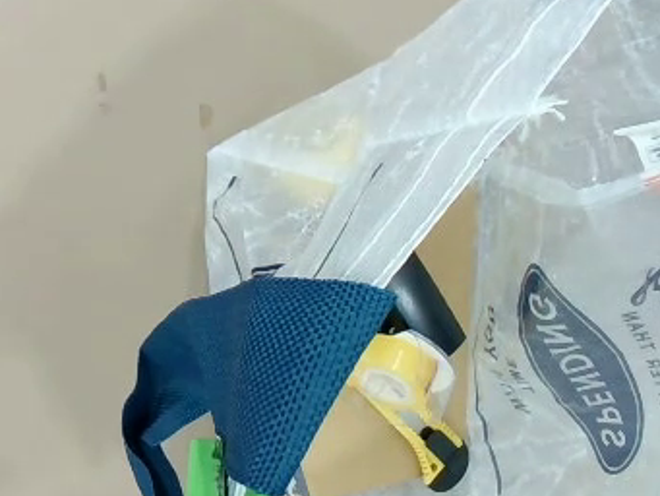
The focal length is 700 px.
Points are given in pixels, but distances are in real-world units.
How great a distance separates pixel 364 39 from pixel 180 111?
12.6 cm

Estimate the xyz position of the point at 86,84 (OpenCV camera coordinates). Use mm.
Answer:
(-133, -92, 366)

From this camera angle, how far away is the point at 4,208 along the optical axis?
35.2 centimetres

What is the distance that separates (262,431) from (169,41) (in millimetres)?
316

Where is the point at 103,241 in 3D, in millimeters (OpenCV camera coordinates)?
(-124, -4, 373)

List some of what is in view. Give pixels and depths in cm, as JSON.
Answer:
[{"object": "yellow packet", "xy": [397, 376], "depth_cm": 39.0}]

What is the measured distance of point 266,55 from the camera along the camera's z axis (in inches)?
15.97

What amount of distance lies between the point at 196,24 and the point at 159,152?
0.079 metres

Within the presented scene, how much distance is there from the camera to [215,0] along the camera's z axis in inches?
15.44

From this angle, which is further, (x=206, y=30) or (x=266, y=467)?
(x=206, y=30)

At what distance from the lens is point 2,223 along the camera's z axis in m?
0.352

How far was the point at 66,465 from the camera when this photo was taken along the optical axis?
369mm

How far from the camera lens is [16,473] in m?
0.357

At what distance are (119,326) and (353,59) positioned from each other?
214mm

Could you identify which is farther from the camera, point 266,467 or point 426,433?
point 426,433

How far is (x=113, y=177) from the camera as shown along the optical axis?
0.374 m

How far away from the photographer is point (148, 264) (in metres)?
0.383
